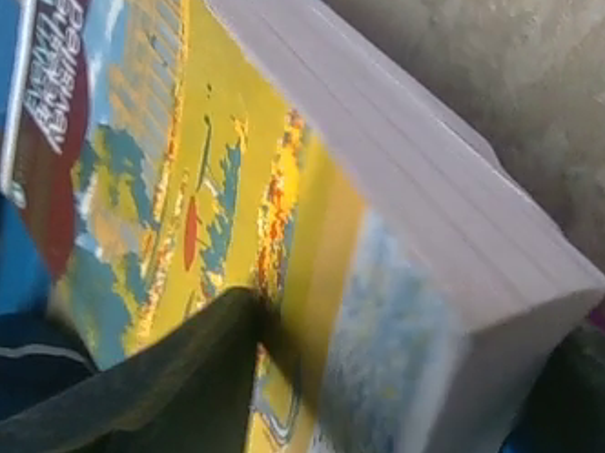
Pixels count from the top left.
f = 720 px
Query: Is it the case that the point at (438, 275) lies farther from the camera than the point at (432, 13)?
Result: No.
Query: Give the range difference of the point at (66, 206) relative to the point at (511, 370).
Result: 11.5cm more distance.
Query: Does the point at (268, 84) fall at a range of less than 20cm from the camera?
Result: Yes.
Query: How far off is the point at (354, 319) from whoever took this picture?
Result: The depth is 11.1cm.
Query: Estimate the true distance between the point at (547, 184) and the point at (438, 275).
Result: ~8.6cm
Query: How far away does the point at (547, 184) sit from the point where this was shot?
Result: 16.8cm from the camera.
